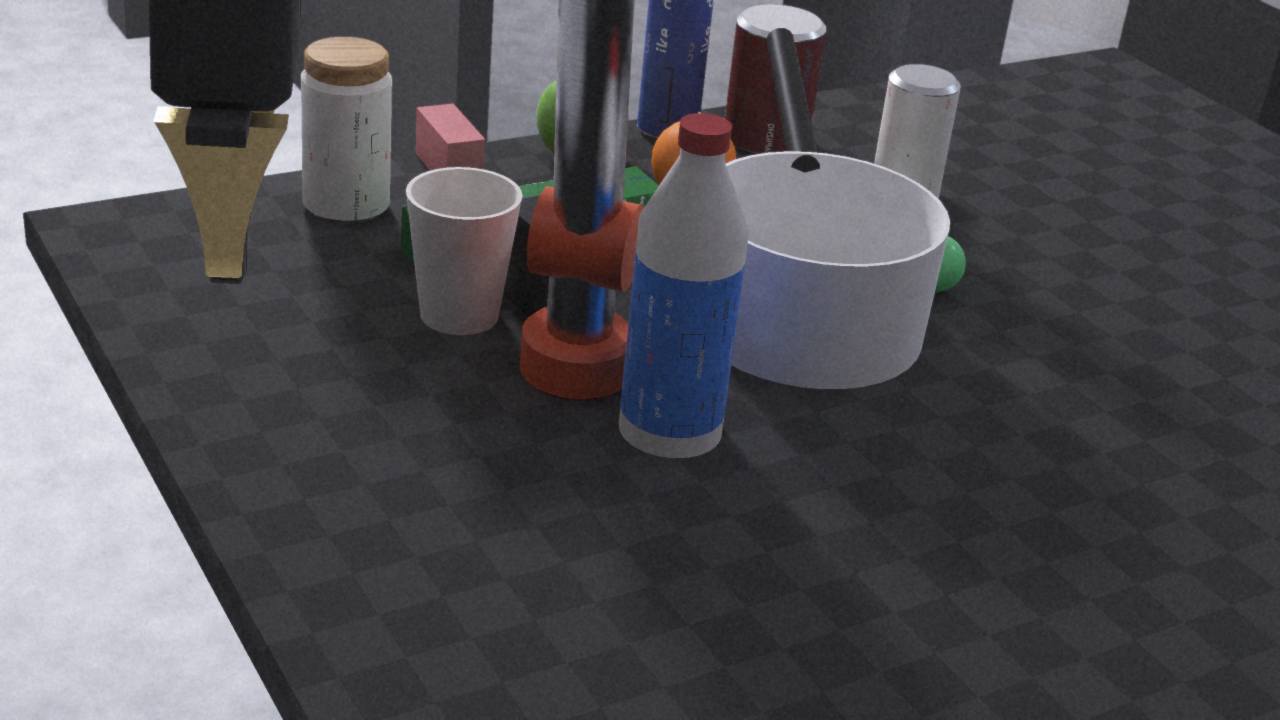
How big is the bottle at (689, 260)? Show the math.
Physical size ≈ 21.5 cm
Edge pixels: (664, 456), (708, 114)
Apparent size = √((708 − 664)² + (456 − 114)²) = 345 px
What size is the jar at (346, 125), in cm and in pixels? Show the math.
Physical size ≈ 13.5 cm
Edge pixels: (346, 37), (346, 223)
Apparent size = 223 − 37 = 186 px
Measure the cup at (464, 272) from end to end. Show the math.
Physical size ≈ 11.4 cm
Edge pixels: (464, 167), (464, 334)
Apparent size = 334 − 167 = 167 px
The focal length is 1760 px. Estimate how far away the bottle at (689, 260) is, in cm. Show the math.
Distance from the camera = focal length × physical size ÷ apparent size = 1760 × 21.5 ÷ 345 = 109.7 cm
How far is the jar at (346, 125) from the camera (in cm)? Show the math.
Distance from the camera = focal length × physical size ÷ apparent size = 1760 × 13.5 ÷ 186 = 127.7 cm
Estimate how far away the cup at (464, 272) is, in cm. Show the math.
Distance from the camera = focal length × physical size ÷ apparent size = 1760 × 11.4 ÷ 167 = 120.1 cm
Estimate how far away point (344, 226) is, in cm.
130.9
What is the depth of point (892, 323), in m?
1.161
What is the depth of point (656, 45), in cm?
144.4
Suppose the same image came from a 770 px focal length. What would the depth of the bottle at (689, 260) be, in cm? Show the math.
Distance from the camera = focal length × physical size ÷ apparent size = 770 × 21.5 ÷ 345 = 48.0 cm
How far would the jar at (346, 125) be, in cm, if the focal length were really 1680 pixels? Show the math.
Distance from the camera = focal length × physical size ÷ apparent size = 1680 × 13.5 ÷ 186 = 121.9 cm
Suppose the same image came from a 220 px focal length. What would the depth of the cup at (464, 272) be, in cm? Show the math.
Distance from the camera = focal length × physical size ÷ apparent size = 220 × 11.4 ÷ 167 = 15.0 cm
